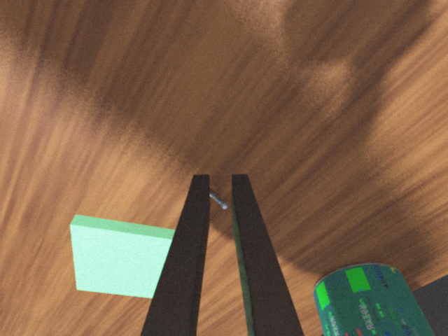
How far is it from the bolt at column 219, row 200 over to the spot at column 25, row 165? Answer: ~11.4 cm
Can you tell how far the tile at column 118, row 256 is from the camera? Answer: ~20.6 cm
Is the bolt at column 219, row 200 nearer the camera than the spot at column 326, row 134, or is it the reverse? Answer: The spot at column 326, row 134
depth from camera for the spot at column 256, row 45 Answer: ~12.6 cm
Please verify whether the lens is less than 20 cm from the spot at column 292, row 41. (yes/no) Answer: Yes
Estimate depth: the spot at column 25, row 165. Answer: ~16.5 cm
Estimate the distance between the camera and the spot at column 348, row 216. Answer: ~19.6 cm
